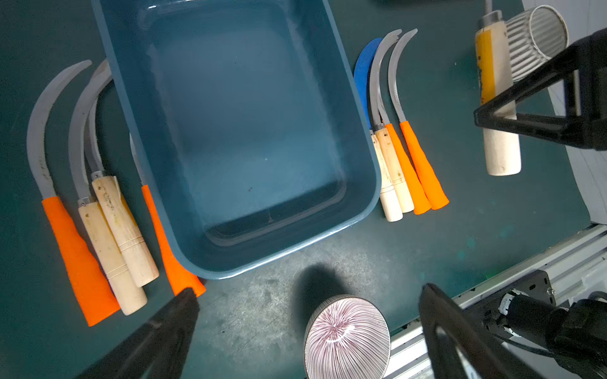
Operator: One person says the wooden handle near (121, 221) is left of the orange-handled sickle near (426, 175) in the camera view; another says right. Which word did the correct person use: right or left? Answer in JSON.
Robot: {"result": "left"}
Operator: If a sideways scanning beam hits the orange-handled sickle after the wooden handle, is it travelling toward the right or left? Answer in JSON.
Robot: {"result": "right"}
